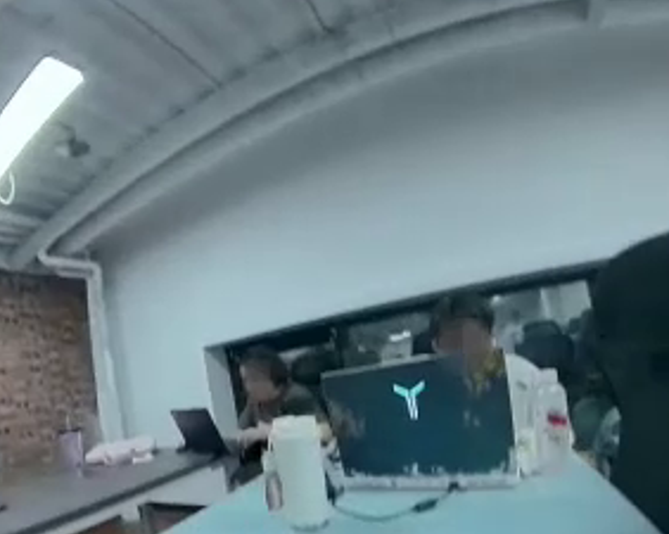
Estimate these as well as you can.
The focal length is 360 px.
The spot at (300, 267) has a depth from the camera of 89.8 in.
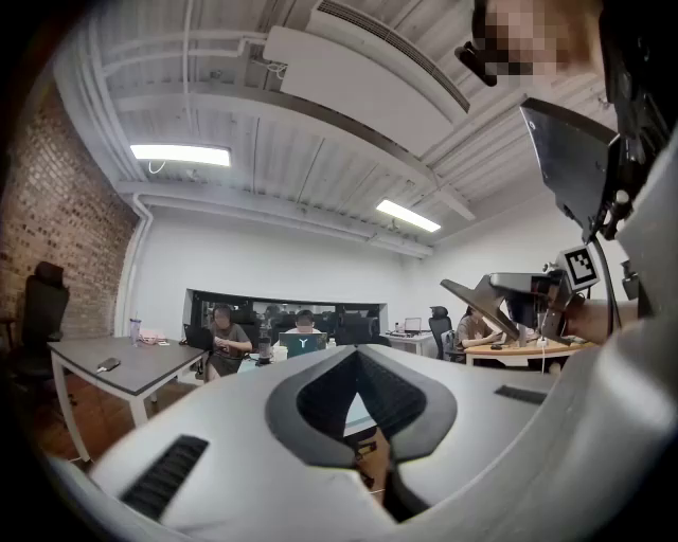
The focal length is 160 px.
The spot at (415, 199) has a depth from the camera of 92.4 in.
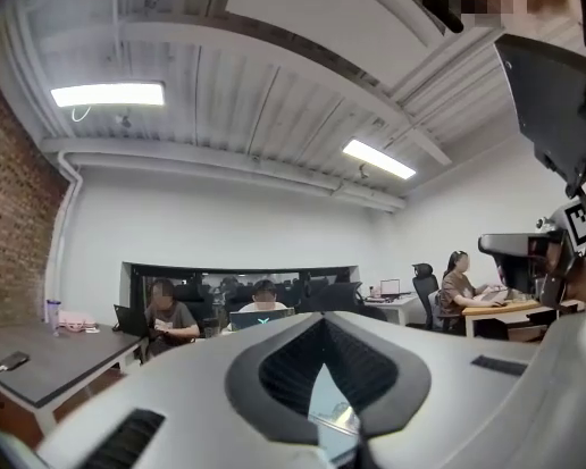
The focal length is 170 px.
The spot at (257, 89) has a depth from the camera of 53.3 in.
